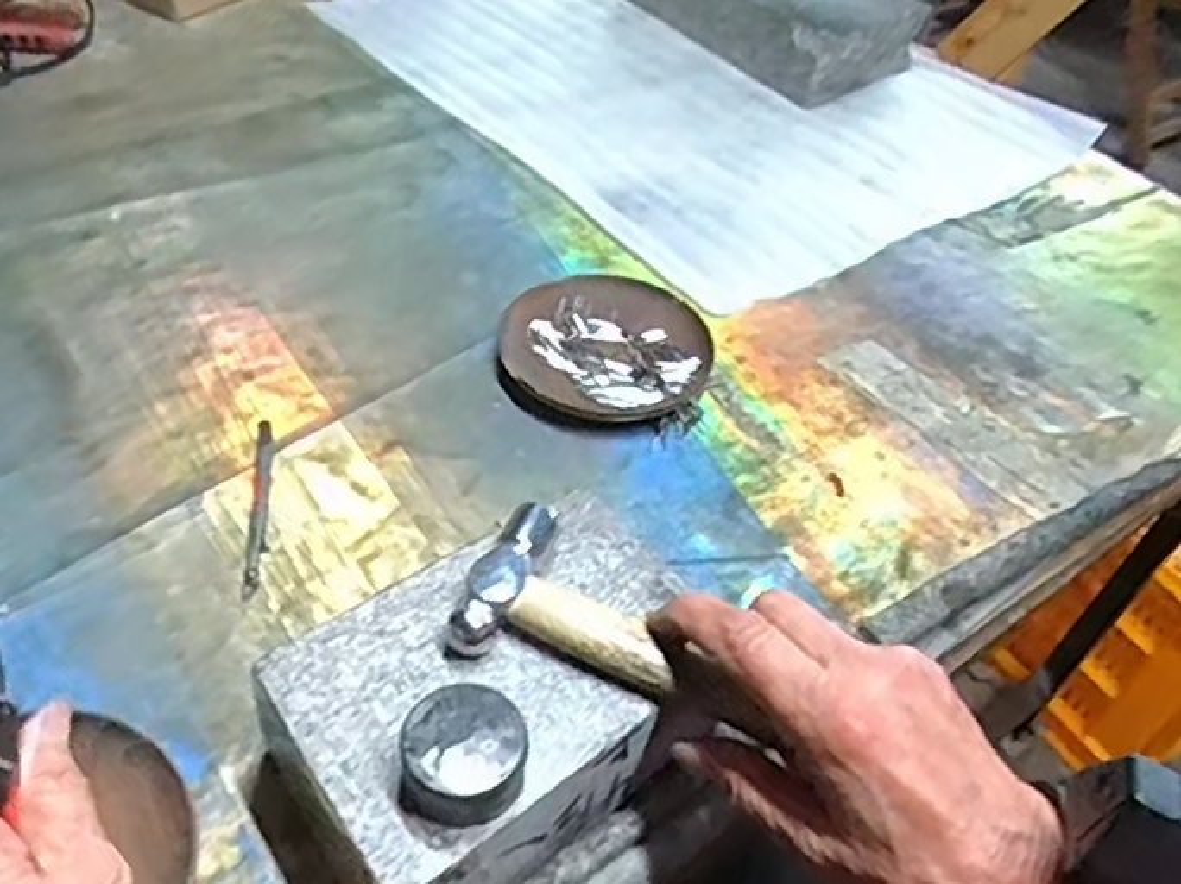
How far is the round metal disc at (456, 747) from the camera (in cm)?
30.7
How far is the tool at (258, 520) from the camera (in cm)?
45.4
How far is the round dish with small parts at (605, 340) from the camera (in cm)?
55.1
